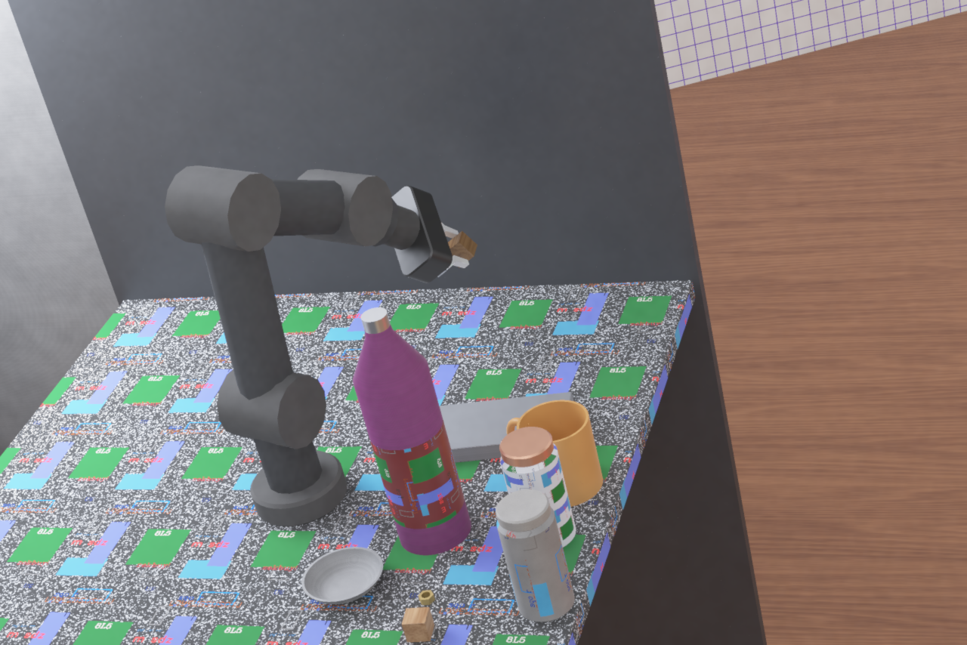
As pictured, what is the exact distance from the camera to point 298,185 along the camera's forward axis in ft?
7.423

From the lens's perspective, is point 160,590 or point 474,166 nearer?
point 160,590

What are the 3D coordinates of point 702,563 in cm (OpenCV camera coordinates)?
(33.9, 37.3, 288.5)

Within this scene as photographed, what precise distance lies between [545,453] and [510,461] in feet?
0.134

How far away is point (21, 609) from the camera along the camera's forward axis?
227.8cm

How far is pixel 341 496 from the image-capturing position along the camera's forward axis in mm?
2322

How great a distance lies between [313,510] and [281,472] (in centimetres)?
6.2

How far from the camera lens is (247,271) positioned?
216.2 centimetres

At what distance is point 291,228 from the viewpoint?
7.371 feet

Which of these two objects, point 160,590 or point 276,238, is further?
point 276,238

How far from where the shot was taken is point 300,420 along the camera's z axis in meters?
2.249

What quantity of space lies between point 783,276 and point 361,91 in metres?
1.863

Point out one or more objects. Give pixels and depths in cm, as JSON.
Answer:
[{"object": "bottle", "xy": [409, 440], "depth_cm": 211.3}]

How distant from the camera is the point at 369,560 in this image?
2.192 meters

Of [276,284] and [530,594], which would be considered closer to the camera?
[530,594]

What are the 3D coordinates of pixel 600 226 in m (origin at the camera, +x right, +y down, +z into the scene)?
(0.163, -0.133, 2.595)

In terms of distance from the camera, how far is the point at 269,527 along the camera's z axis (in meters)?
2.314

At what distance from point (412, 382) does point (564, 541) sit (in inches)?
10.29
